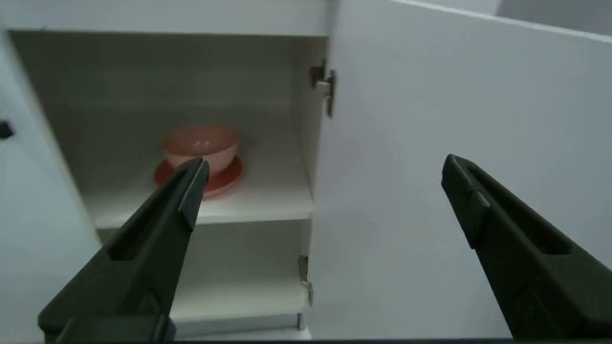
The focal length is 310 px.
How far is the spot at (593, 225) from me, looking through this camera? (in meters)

0.135 m

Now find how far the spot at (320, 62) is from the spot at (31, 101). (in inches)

13.9 in

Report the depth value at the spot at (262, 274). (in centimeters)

73.2 cm

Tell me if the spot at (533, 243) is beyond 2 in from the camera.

Yes

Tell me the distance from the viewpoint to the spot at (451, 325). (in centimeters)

23.0 cm

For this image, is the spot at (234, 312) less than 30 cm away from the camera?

No

